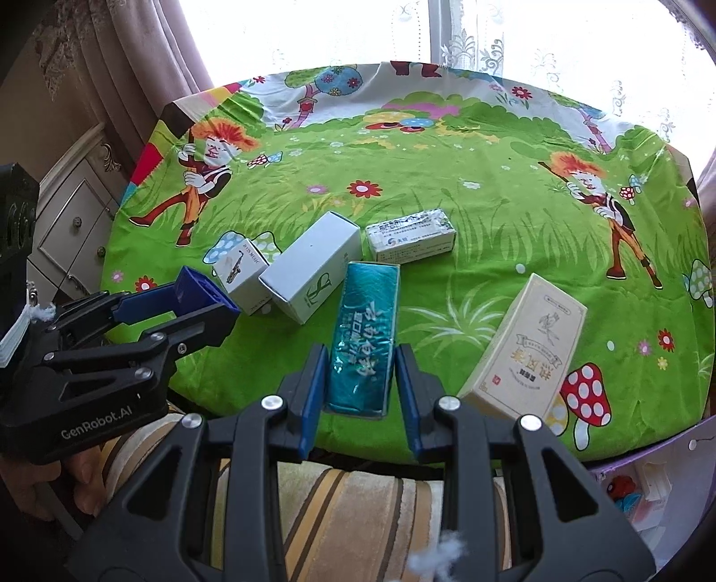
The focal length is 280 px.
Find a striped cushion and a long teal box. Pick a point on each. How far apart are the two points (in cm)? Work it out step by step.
Striped cushion: at (358, 501), depth ~ 11.1 cm
Long teal box: at (364, 330), depth ~ 11.3 cm
Gap across the image ~ 9.6 cm
Depth gap = 11.3 - 11.1 = 0.2 cm
Distance = sqrt(gap across the image**2 + depth gap**2) = sqrt(9.6**2 + 0.2**2) = 9.6 cm
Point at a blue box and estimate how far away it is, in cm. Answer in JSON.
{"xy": [197, 287], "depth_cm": 14.0}
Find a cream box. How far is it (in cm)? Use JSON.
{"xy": [527, 349], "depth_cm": 13.7}
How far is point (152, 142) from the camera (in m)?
0.293
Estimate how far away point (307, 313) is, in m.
0.215
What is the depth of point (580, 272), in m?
0.213
